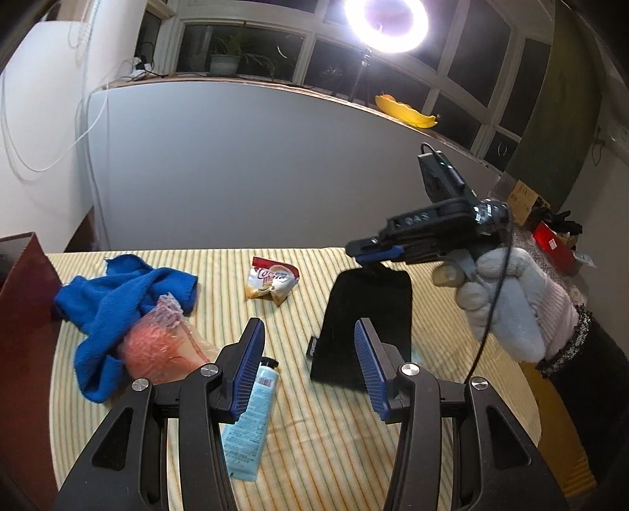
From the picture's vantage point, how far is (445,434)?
0.18 meters

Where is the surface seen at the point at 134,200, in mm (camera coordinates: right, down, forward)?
(-469, -164, 511)

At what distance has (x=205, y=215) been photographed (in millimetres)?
615

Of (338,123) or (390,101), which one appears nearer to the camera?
(338,123)

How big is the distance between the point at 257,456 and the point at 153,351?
11.4 cm

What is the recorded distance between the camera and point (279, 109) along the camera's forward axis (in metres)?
0.48

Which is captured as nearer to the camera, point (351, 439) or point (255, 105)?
point (351, 439)

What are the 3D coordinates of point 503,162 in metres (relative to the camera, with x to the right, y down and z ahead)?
(1.850, -0.941, 1.606)

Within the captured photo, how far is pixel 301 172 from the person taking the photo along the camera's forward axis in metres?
0.61

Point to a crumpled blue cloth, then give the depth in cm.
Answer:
(114, 307), 14.6 cm

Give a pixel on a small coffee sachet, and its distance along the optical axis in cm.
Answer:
(271, 281), 26.4 cm

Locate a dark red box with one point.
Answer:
(24, 315)

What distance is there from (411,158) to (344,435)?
73.6 cm

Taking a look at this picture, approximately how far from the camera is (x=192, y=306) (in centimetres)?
22.9

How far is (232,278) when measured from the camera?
27.4 centimetres

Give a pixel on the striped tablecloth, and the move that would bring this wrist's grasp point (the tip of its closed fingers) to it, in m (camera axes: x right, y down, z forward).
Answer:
(334, 432), offset (0.022, 0.115, 0.042)

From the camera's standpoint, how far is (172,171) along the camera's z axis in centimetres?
50.0

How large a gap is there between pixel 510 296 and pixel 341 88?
51.76 inches

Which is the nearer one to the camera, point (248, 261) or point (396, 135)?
point (248, 261)

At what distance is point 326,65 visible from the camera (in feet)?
3.13

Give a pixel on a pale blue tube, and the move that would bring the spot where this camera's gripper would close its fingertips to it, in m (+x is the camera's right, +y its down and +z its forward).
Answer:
(252, 425), offset (-0.045, 0.094, 0.026)

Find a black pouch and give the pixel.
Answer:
[368, 298]

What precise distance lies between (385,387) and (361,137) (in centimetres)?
63.9
